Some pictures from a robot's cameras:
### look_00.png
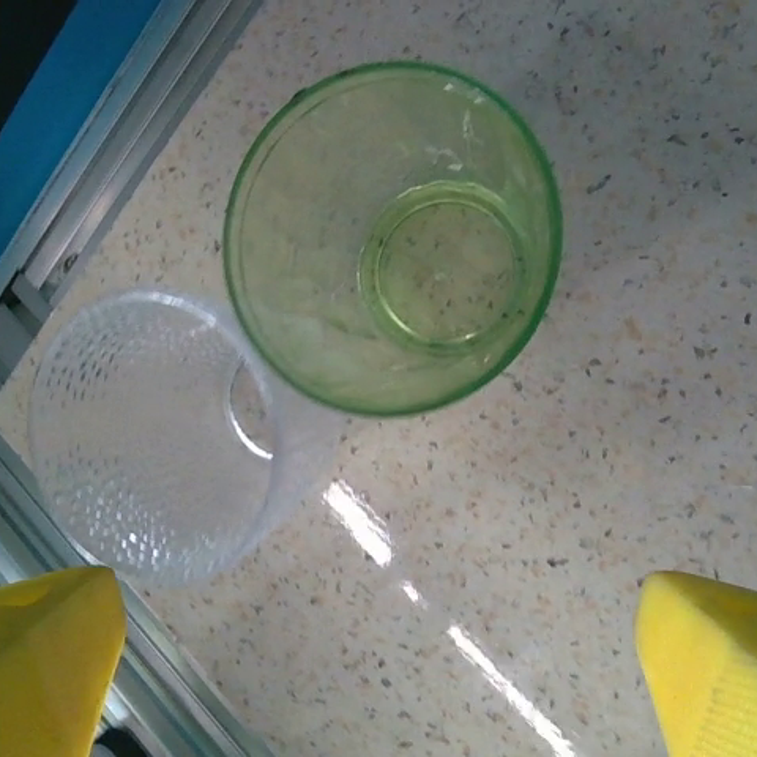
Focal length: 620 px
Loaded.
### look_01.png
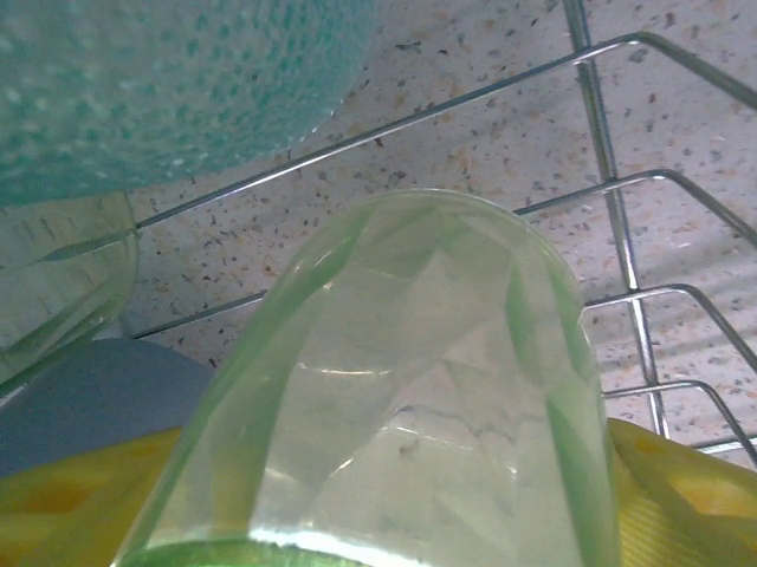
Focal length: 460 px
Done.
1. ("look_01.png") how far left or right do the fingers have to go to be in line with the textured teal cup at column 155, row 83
2.5 cm left to line up with the textured teal cup at column 155, row 83.
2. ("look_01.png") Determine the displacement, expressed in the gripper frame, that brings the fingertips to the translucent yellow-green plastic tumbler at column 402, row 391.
Roughly 0.3 cm right, 2.8 cm up and 1.4 cm back.
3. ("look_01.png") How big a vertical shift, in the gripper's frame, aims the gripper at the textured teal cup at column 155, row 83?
Moving 7.0 cm up aligns it.
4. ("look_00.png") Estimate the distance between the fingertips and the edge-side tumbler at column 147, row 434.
The fingertips are 12.4 cm from the edge-side tumbler at column 147, row 434.
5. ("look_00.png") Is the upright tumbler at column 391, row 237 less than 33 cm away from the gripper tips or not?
Yes.
